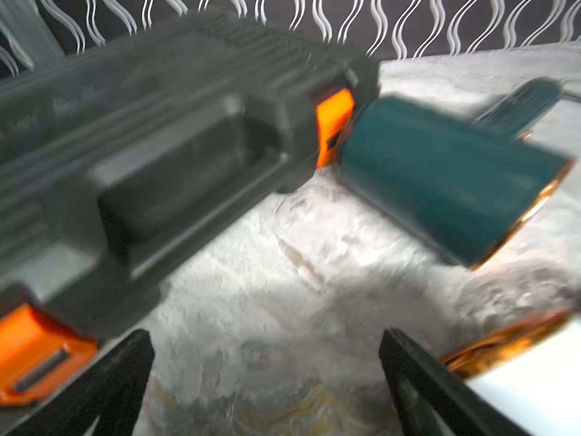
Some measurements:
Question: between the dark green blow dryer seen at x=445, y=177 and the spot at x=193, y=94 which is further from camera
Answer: The spot at x=193, y=94 is the more distant one.

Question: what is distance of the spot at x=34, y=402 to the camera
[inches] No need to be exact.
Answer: Roughly 5 inches from the viewpoint.

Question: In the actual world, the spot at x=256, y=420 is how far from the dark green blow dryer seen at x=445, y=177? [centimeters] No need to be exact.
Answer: My estimate is 16 centimeters.

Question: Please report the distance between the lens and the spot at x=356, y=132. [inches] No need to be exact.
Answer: The depth is 7 inches.

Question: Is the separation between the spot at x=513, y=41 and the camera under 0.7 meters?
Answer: Yes.

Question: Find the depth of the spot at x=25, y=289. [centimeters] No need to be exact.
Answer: I'd estimate 9 centimeters.

